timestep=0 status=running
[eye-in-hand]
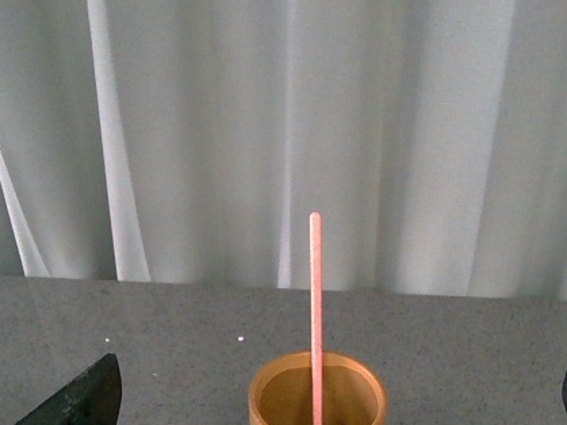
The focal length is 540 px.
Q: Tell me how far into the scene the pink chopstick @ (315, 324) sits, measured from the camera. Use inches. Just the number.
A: 13.3
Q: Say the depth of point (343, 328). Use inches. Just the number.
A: 22.7
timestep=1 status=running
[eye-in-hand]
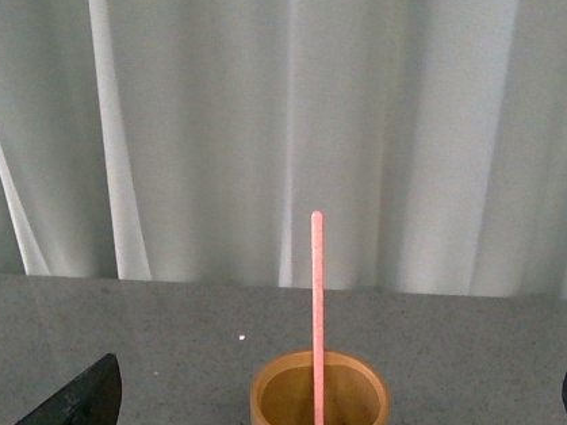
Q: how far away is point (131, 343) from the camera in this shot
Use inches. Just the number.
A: 21.8
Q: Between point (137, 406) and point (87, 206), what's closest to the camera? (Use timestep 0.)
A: point (137, 406)
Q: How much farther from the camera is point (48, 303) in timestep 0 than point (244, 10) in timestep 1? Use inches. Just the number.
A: 4.0
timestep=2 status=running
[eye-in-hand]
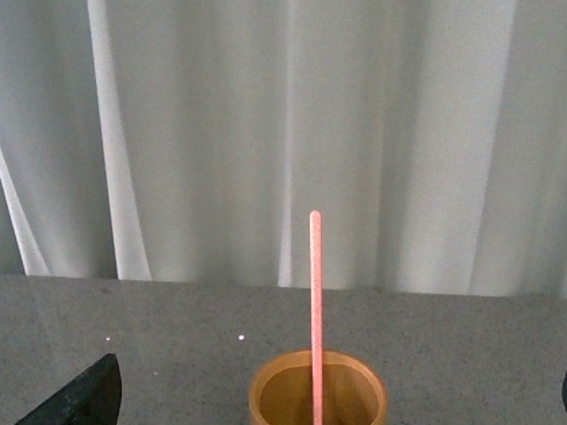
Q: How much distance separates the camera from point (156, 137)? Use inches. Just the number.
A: 22.4
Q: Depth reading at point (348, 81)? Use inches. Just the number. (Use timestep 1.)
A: 20.7
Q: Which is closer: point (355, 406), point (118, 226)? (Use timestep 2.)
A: point (355, 406)
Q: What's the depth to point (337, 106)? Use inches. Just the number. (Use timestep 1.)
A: 21.2
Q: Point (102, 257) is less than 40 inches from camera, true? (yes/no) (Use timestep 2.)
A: yes
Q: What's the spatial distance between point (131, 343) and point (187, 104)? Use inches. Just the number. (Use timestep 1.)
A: 10.0
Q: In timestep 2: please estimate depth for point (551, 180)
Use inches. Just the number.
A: 22.4
